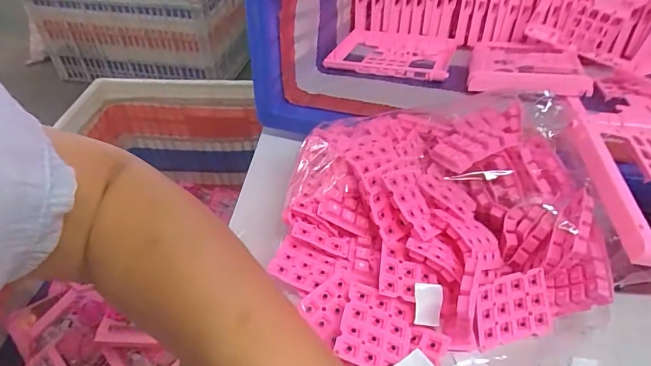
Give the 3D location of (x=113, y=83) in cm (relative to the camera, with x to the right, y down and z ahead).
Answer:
(-56.9, -26.5, 119.0)

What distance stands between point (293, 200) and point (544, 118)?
254mm

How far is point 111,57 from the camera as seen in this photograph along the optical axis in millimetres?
1913

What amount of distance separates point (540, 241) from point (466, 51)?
1.332 ft

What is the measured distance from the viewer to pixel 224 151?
4.198 ft

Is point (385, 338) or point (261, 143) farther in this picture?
point (261, 143)

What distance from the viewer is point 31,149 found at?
223 mm

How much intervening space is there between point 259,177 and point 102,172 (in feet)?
0.987

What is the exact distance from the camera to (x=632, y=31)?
0.580 m

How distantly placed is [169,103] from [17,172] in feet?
3.402

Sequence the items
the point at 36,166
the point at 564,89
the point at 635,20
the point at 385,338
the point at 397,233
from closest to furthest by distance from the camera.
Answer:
1. the point at 36,166
2. the point at 385,338
3. the point at 397,233
4. the point at 564,89
5. the point at 635,20

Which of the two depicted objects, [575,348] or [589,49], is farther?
[589,49]

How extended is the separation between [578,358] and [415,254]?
0.453 ft

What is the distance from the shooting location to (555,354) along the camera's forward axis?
0.326 meters

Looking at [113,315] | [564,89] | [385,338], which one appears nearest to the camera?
[385,338]

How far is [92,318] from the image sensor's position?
886mm

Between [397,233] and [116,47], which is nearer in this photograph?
[397,233]

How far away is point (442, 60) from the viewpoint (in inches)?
25.54

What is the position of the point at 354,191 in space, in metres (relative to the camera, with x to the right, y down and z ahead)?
(0.025, 0.007, 0.382)

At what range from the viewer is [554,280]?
1.130ft

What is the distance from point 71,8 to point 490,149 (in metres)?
2.007

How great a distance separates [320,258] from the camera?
1.234 feet

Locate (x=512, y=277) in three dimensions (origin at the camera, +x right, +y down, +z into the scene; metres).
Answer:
(0.140, 0.071, 0.332)
